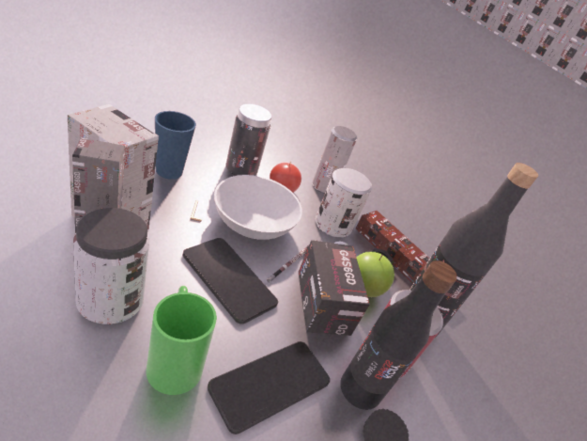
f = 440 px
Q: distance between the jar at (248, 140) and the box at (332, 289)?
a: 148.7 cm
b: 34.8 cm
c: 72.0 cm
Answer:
b: 34.8 cm
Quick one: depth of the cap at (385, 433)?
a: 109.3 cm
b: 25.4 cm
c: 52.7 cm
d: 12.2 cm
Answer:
c: 52.7 cm
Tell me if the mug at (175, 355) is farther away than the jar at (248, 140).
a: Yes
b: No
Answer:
b: No
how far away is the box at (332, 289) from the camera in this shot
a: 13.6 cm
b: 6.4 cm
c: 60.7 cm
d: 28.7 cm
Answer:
c: 60.7 cm
